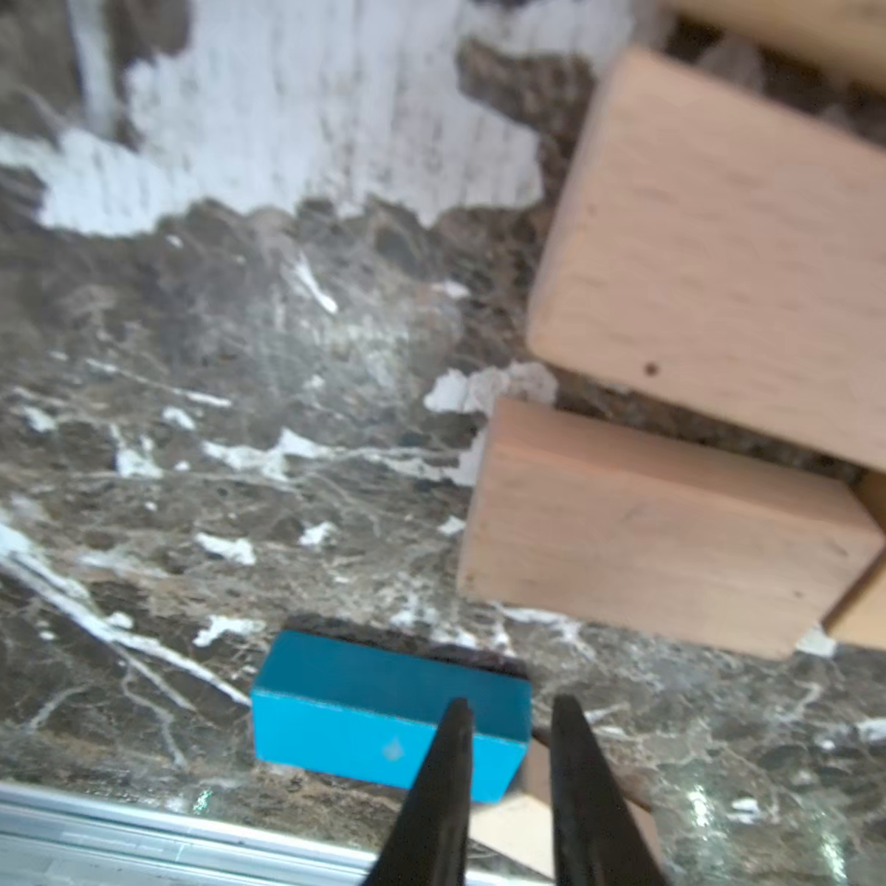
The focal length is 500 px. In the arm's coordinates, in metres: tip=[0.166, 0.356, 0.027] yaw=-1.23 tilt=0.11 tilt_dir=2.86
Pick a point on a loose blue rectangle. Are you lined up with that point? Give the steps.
Loose blue rectangle: pixel (390, 714)
Going straight down, the gripper lands at: (518, 637)
Offset right in the picture: about -0.026 m
Offset up in the picture: about -0.008 m
Picture right, in the arm's axes = (cos(yaw), sin(yaw)) = (cos(-1.23), sin(-1.23)) = (0.334, -0.942)
Picture up, in the arm's axes = (-sin(yaw), cos(yaw)) = (0.942, 0.334)
Move = offset right * picture right + offset up * picture up = -0.026 * (0.334, -0.942) + (-0.008) * (0.942, 0.334) = (-0.016, 0.022) m
New position = tip + move = (0.166, 0.356) + (-0.016, 0.022) = (0.150, 0.378) m
Length of the move = sqrt((-0.016)^2 + 0.022^2) = 0.027 m
Lined up (within 0.02 m)? 0.027 >= 0.02, so no
